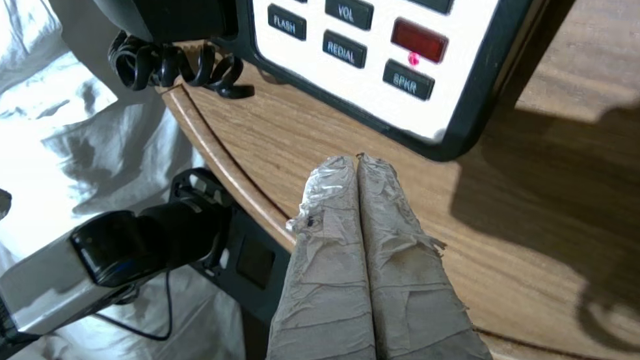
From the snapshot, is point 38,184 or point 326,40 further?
point 38,184

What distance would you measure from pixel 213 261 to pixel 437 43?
502 mm

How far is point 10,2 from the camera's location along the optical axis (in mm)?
445

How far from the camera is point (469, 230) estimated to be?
17.7cm

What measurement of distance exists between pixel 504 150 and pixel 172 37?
0.12 meters

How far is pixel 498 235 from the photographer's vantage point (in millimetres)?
169

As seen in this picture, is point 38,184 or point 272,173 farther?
point 38,184

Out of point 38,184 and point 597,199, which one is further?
point 38,184

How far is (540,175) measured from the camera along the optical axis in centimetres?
14.5

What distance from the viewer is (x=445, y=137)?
122mm

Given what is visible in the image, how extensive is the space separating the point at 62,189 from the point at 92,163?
56 mm

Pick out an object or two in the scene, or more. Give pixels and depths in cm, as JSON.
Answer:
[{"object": "lowest keys", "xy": [345, 49], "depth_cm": 12.3}]

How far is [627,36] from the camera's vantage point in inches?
4.37

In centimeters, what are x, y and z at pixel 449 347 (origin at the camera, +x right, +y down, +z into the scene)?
(2.2, 2.9, 7.2)

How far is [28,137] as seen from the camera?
21.43 inches

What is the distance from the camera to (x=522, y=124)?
0.457 ft

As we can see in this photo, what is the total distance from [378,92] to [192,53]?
3.39 inches

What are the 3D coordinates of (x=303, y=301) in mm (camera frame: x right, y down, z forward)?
(-4, 23, 78)
